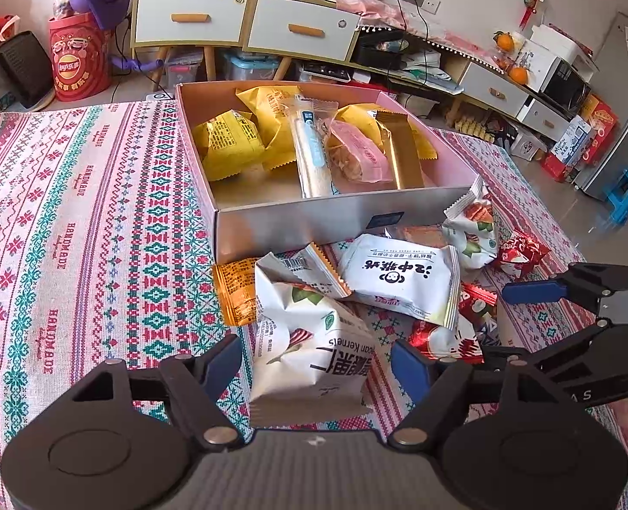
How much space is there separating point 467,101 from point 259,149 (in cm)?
148.7

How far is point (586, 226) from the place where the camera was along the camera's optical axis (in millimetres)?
1423

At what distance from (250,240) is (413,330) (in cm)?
11.1

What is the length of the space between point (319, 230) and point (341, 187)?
8.2 cm

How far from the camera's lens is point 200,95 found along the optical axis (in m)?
0.277

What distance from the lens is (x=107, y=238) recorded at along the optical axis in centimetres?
18.5

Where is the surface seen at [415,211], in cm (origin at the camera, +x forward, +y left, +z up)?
(24.3, -7.9, 3.4)

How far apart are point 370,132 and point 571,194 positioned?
2148mm

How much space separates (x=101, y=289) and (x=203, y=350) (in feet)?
0.248

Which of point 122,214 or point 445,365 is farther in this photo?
point 122,214

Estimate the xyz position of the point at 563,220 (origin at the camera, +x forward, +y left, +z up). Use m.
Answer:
(1.326, -1.331, 0.200)

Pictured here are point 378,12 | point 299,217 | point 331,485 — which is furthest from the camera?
point 378,12

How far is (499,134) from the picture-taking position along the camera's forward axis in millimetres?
1489

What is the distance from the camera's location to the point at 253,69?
102.9 cm

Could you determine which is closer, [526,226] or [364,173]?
[364,173]

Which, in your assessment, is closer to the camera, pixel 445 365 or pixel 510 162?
pixel 445 365

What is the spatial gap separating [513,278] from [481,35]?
1.660 m

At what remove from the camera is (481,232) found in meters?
0.222

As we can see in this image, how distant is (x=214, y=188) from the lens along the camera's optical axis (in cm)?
23.9

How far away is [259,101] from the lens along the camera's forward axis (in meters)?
0.274

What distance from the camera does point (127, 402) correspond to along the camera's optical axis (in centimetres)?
6.5

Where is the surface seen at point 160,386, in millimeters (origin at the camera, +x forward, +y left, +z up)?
(83, 46, -39)

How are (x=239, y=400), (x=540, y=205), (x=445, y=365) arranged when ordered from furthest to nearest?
(x=540, y=205) > (x=239, y=400) > (x=445, y=365)
